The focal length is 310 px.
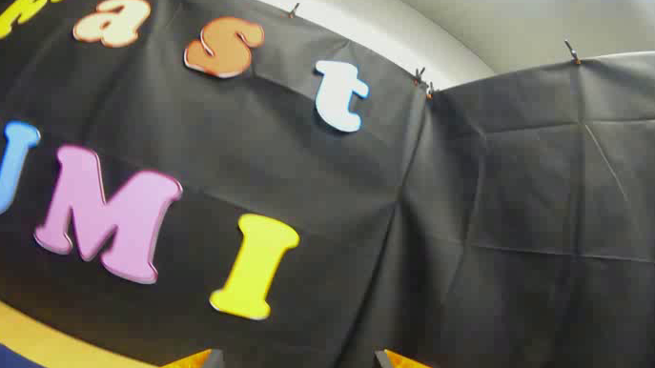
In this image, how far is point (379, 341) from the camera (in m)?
0.731

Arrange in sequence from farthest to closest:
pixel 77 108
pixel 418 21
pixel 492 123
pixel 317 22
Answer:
pixel 418 21 > pixel 317 22 > pixel 492 123 > pixel 77 108

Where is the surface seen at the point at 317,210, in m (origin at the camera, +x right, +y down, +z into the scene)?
(-0.024, 0.075, 0.768)

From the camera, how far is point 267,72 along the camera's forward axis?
0.764 m

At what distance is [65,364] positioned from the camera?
1.291 ft

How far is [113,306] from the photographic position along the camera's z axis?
1.820 ft

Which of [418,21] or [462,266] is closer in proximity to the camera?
[462,266]

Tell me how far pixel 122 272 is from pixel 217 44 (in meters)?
0.724

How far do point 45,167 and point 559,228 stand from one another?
118.3 centimetres

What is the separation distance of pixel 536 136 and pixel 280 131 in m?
0.638

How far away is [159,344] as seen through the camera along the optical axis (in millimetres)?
590

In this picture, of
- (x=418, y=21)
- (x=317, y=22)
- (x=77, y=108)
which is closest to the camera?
(x=77, y=108)

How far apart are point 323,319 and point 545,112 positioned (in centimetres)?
84.7

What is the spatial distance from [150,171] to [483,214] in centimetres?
80.2

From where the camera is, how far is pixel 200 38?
0.719m

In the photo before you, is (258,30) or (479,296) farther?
(258,30)

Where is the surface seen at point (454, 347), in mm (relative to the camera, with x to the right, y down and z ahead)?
(316, 426, 583)

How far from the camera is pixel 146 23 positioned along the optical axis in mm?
653

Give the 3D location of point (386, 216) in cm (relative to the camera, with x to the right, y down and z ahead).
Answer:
(17.1, 10.4, 85.6)

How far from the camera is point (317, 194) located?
0.774 metres

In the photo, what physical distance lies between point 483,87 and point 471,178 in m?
0.319

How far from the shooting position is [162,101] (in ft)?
2.141

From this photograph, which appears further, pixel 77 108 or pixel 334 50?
pixel 334 50
